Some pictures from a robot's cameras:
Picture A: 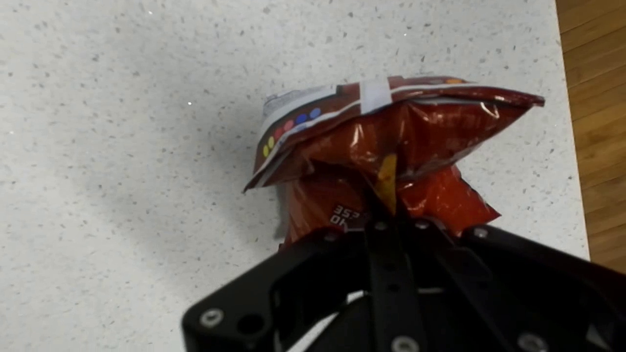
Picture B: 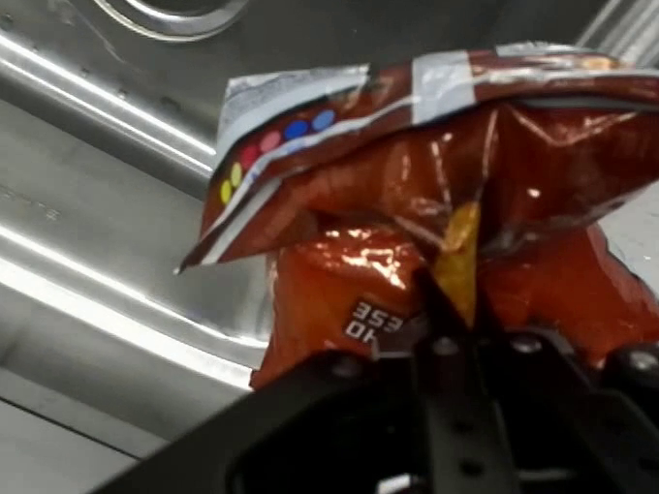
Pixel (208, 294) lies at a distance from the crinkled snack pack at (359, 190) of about 260 mm.
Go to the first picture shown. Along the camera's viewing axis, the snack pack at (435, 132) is 129 mm out.
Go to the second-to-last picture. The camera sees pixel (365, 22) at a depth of 179 mm.
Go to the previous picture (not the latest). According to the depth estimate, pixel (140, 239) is 241 mm from the camera.
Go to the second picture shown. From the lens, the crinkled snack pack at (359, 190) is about 136 mm away.
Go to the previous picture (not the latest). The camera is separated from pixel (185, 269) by 256 mm.
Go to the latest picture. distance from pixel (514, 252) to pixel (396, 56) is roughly 280 mm
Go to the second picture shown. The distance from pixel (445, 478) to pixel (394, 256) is 64 mm.
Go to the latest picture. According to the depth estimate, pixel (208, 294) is 384 mm from the camera.
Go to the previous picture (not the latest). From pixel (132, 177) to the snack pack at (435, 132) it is 180 mm.
